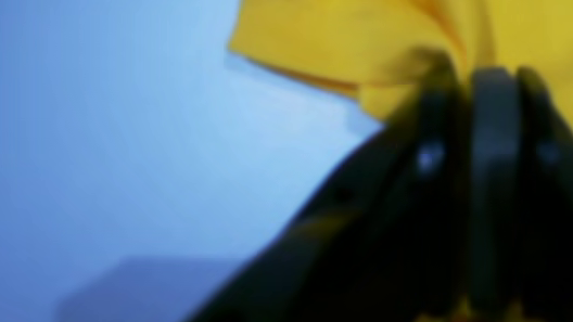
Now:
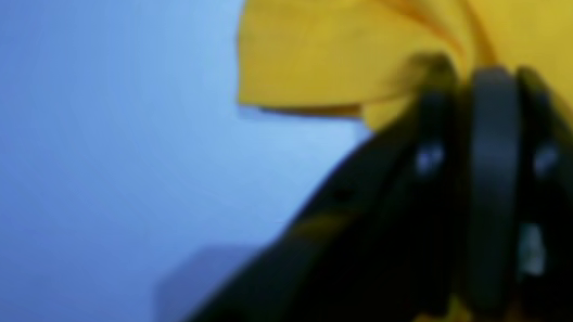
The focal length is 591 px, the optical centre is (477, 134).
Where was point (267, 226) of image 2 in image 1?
hidden
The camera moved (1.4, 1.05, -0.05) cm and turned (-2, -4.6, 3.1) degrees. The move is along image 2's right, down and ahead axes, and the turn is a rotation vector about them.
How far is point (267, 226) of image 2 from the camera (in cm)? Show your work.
Same point in image 1: hidden, so can't triangulate
Estimated depth ≈ 13.1 cm
